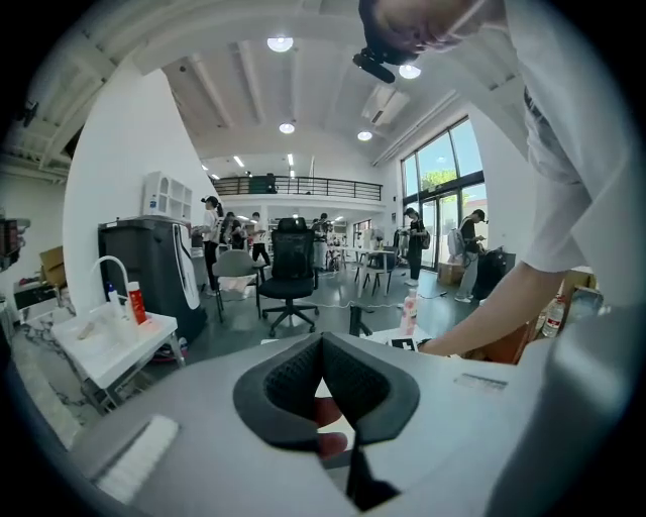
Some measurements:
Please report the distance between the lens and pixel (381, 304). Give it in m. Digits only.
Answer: 2.06
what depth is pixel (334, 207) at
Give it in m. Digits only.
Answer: 5.91
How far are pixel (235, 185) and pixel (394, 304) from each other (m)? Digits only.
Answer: 6.54
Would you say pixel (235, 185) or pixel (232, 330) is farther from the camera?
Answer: pixel (235, 185)
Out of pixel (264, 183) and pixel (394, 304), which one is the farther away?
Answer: pixel (264, 183)
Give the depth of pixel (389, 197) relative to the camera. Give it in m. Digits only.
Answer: 5.79
